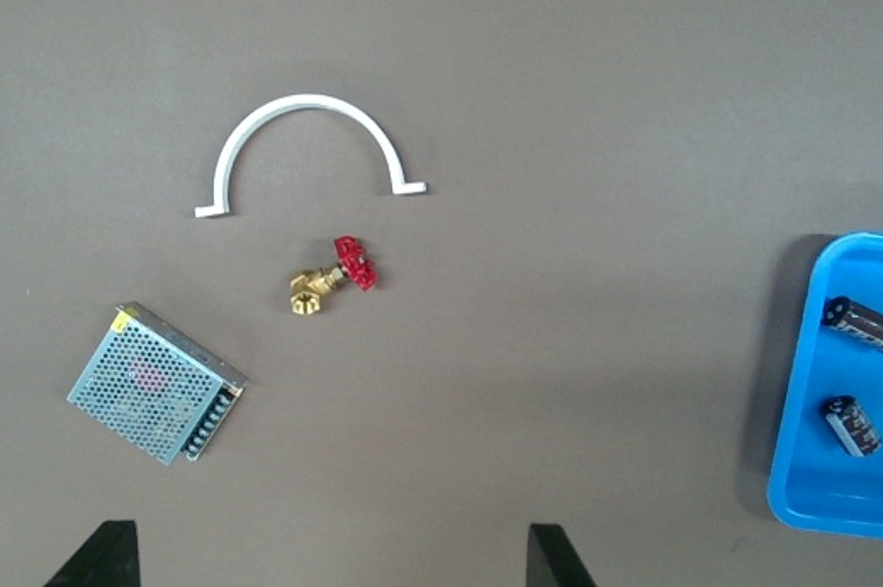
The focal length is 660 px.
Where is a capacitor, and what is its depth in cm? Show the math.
Position in the image: (841, 413)
Edges: (834, 399), (871, 454)
Apparent size = sqrt((871 - 834)**2 + (454 - 399)**2) = 66 px
Real size ~ 5.6 cm
Distance from the camera = focal length * real size / apparent size = 660 * 5.6 / 66 = 56.0 cm
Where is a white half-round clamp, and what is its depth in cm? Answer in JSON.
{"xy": [279, 107], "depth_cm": 55.7}
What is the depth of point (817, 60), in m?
0.547
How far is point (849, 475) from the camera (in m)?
0.597
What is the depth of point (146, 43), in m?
0.571
